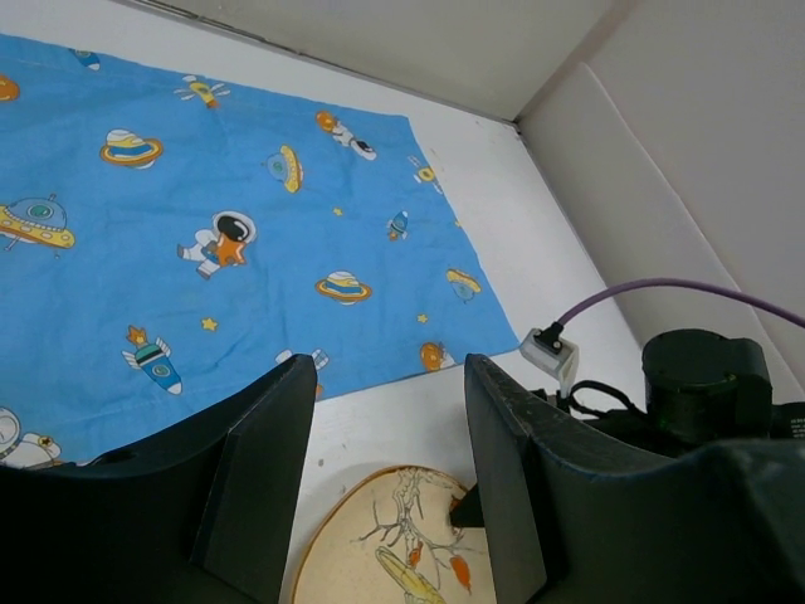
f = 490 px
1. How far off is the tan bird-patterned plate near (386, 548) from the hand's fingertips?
10.4 inches
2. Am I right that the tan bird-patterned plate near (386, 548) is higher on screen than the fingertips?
no
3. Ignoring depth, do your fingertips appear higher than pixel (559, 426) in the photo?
yes
